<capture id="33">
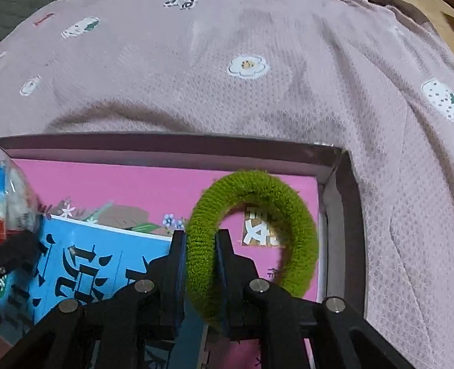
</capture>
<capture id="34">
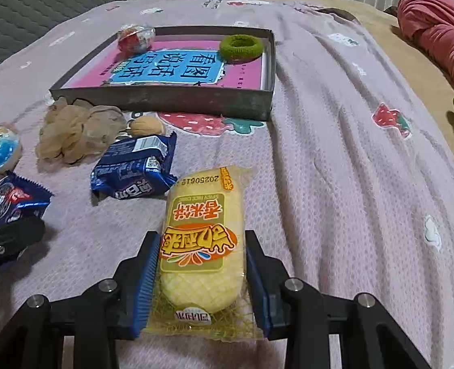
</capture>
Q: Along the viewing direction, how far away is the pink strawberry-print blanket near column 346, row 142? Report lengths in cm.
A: 22.9 cm
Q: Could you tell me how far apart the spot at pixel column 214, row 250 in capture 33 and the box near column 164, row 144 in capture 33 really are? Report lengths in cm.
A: 7.6 cm
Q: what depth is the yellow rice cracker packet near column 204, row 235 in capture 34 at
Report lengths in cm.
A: 10.6 cm
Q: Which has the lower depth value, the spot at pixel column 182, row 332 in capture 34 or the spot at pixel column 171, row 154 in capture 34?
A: the spot at pixel column 182, row 332 in capture 34
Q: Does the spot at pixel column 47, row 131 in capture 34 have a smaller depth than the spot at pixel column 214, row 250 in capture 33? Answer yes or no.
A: no
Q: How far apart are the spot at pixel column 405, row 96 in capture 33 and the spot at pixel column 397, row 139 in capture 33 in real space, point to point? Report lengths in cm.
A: 6.4 cm
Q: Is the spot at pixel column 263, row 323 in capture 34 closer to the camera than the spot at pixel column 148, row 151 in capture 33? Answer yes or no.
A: yes
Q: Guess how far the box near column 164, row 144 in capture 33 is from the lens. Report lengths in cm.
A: 15.3 cm
